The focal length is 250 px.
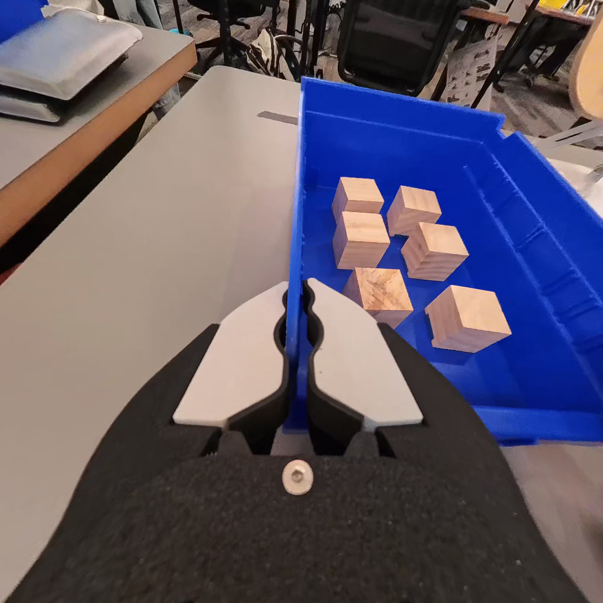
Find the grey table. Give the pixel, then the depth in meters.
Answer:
[147, 261], 0.224 meters

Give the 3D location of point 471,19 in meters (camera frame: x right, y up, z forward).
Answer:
(0.987, 1.639, 1.468)

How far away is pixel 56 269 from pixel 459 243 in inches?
13.71

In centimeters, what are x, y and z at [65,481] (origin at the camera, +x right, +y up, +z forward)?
(-12.9, -9.9, 13.9)

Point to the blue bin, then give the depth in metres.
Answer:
(538, 228), 0.204 metres

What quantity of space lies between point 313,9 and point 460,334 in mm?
2678

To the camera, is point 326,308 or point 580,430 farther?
point 580,430

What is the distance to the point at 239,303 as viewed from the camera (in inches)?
8.45

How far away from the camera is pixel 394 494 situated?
0.153 feet

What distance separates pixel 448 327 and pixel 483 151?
209 millimetres

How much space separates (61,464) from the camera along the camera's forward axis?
142 mm

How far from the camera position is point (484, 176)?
0.871 ft

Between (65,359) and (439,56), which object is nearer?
(65,359)

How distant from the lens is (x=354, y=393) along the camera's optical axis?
69 millimetres

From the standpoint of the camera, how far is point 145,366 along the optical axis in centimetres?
17.7

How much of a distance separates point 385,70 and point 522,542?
1.919 meters

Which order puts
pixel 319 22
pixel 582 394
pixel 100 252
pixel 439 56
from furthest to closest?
1. pixel 319 22
2. pixel 439 56
3. pixel 100 252
4. pixel 582 394

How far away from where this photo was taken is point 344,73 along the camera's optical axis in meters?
1.401

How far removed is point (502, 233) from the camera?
0.233 metres
